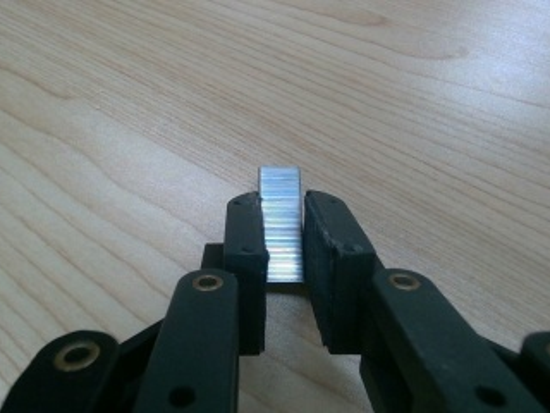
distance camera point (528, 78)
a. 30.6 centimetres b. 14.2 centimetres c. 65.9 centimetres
b

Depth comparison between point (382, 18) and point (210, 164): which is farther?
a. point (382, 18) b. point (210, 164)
a

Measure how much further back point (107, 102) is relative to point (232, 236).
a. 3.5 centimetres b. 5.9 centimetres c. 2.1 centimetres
b

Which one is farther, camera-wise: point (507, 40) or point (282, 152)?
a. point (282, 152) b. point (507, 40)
b

